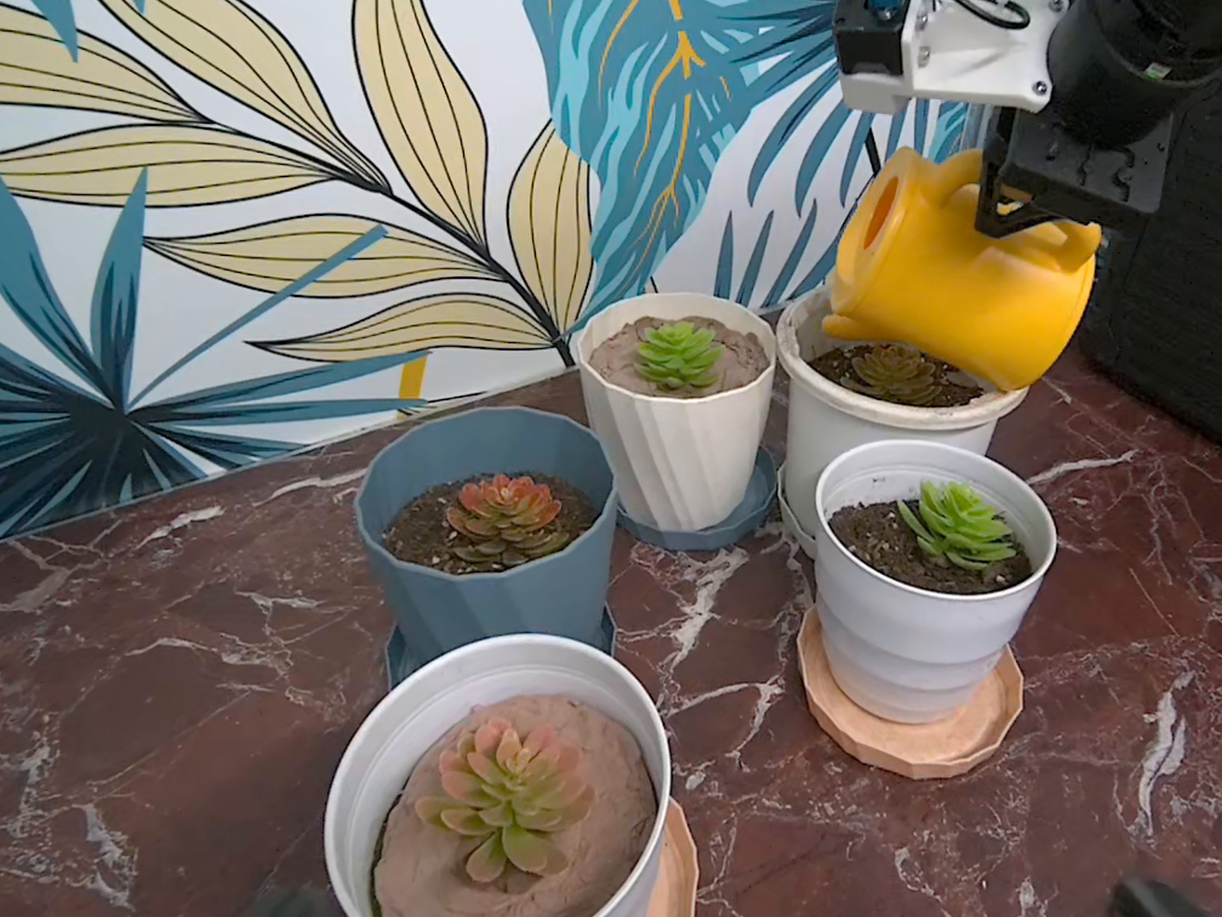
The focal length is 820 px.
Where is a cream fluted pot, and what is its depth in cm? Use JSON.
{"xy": [672, 462], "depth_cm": 53.9}
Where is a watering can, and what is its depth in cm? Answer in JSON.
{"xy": [961, 298], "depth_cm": 44.6}
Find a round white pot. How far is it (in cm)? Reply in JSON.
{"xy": [863, 463], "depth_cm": 49.7}
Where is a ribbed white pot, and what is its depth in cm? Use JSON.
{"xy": [925, 637], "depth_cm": 41.6}
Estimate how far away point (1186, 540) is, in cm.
62.5
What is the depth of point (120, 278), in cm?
55.1
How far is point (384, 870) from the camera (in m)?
0.320
